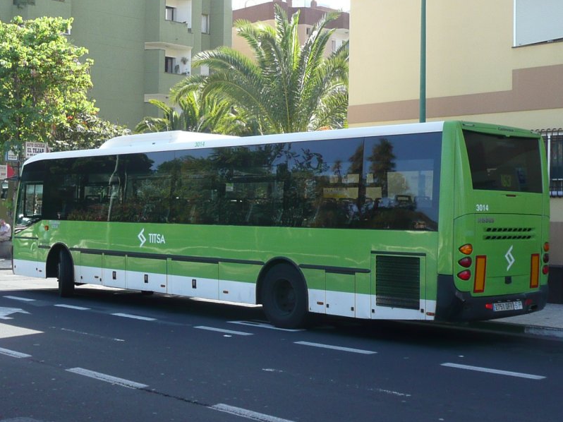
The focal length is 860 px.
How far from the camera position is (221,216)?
46.6 ft

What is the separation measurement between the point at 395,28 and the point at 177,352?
1093 cm

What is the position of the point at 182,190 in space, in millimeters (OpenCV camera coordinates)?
(-1736, -365, 14984)

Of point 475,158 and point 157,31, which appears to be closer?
point 475,158

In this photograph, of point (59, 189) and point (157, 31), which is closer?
point (59, 189)

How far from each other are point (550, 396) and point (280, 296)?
19.0 ft

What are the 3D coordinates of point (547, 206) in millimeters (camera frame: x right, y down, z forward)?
(3872, -67, 12437)

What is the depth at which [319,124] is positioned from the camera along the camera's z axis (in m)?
25.8

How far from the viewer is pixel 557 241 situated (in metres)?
16.3

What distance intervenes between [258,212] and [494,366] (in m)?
4.93

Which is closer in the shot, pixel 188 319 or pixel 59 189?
pixel 188 319

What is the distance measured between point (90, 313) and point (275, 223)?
3943mm

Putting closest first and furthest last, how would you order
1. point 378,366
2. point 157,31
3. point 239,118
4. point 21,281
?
point 378,366 < point 21,281 < point 239,118 < point 157,31

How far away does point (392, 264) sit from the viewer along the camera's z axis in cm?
1163

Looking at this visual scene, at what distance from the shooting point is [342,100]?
25.4 metres

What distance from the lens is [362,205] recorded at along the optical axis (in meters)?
12.1

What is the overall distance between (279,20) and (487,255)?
50.3 feet

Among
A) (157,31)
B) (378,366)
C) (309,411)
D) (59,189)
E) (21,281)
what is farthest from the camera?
(157,31)

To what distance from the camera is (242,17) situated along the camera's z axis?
221ft

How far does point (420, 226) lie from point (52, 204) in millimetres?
9428

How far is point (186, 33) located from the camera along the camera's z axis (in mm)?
46258

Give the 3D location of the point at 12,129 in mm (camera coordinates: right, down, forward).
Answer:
(-9045, -2739, 28743)

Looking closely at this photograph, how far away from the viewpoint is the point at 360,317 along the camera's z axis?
474 inches
